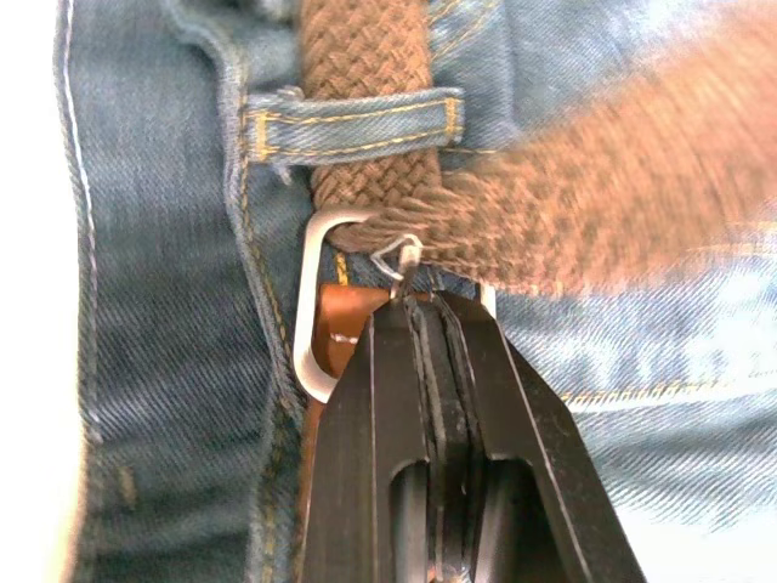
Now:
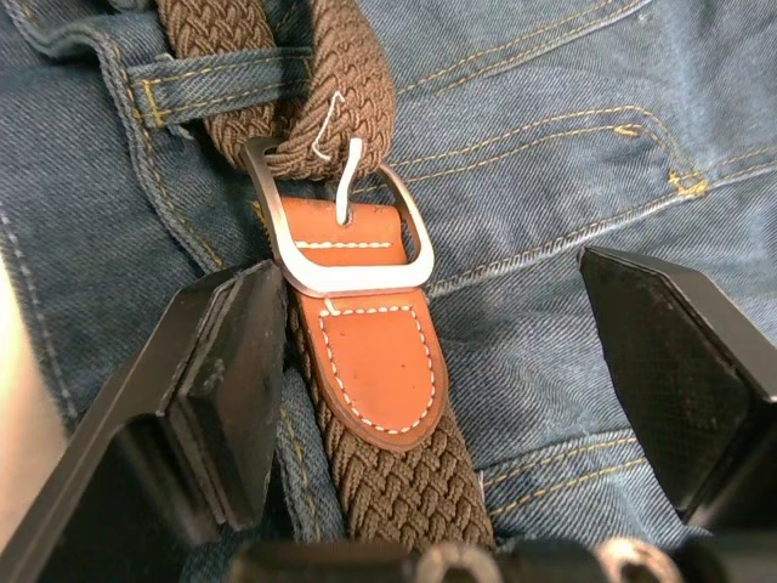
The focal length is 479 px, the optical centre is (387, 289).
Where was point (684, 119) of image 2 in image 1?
out of view
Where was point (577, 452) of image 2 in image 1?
out of view
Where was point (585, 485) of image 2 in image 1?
out of view
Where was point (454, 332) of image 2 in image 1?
hidden
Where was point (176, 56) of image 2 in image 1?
[301, 81]
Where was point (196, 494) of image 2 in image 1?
on the gripper
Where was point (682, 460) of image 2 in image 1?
on the gripper
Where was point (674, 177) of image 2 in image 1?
out of view
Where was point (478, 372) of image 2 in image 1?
hidden
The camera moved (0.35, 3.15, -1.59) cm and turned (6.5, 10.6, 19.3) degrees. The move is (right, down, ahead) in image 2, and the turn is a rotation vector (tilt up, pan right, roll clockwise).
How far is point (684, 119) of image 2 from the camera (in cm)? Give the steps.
Same point in image 1: out of view, so can't triangulate
Depth by eye ≈ 19.2 cm
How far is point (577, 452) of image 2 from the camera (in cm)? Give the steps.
Same point in image 1: out of view, so can't triangulate
Depth by eye ≈ 11.7 cm
